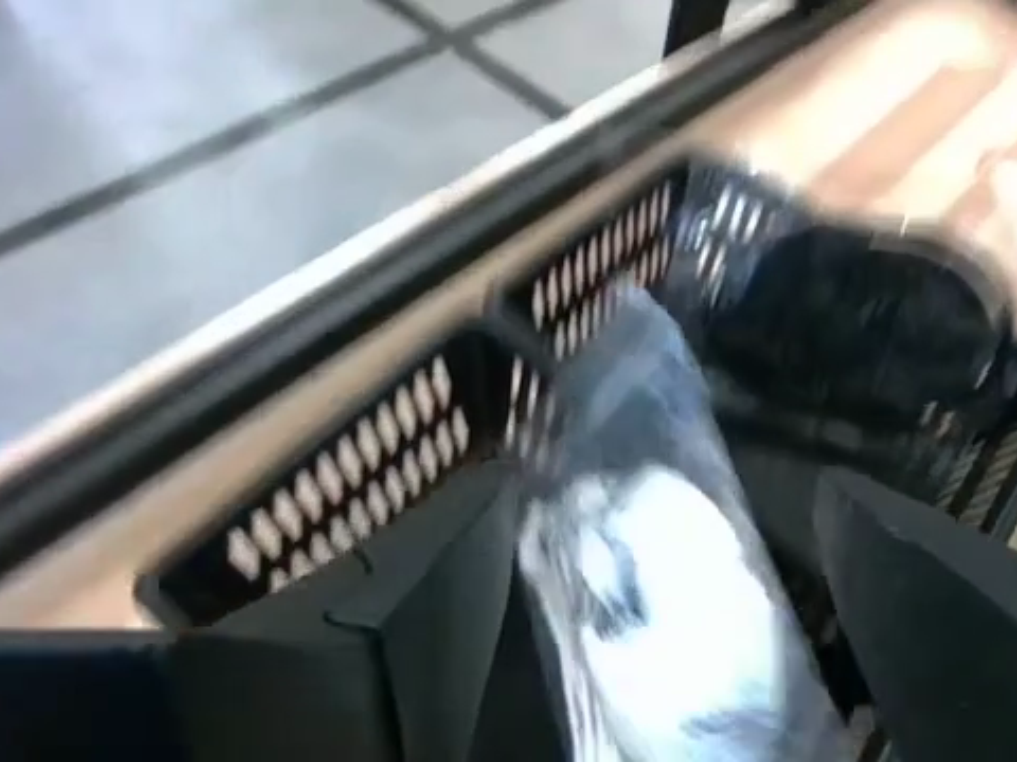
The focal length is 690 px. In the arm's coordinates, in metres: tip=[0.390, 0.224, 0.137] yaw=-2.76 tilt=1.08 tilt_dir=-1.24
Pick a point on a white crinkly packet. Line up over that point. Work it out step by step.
White crinkly packet: pixel (643, 553)
Where the gripper would land: (615, 671)
Offset right in the picture ~ 0.005 m
Offset up in the picture ~ 0.023 m
Picture right, in the arm's axes = (cos(yaw), sin(yaw)) = (cos(-2.76), sin(-2.76)) = (-0.928, -0.372)
Picture up, in the arm's axes = (-sin(yaw), cos(yaw)) = (0.372, -0.928)
Move = offset right * picture right + offset up * picture up = 0.005 * (-0.928, -0.372) + 0.023 * (0.372, -0.928) = (0.004, -0.023) m
Target = tip + move = (0.390, 0.224) + (0.004, -0.023) = (0.394, 0.201) m
Distance to move = sqrt(0.004**2 + (-0.023)**2) = 0.023 m
Lined up to begin with (within 0.02 m)? 0.023 >= 0.02, so no
